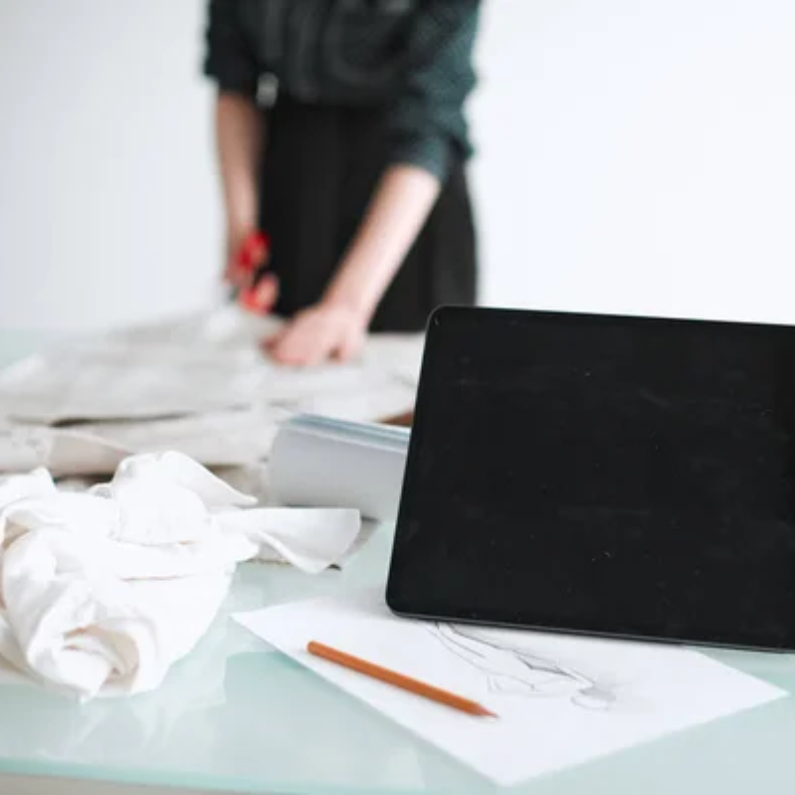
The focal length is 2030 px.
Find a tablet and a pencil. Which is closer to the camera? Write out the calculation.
Tablet: pixel (621, 476), depth ≈ 136.1 cm
Pencil: pixel (396, 678), depth ≈ 123.7 cm
Depths: 123.7 < 136.1
Closer: pencil
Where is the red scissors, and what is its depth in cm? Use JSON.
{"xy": [251, 267], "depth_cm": 274.1}
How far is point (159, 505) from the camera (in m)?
1.399
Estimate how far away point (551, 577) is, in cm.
133.3
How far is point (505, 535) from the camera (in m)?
1.352
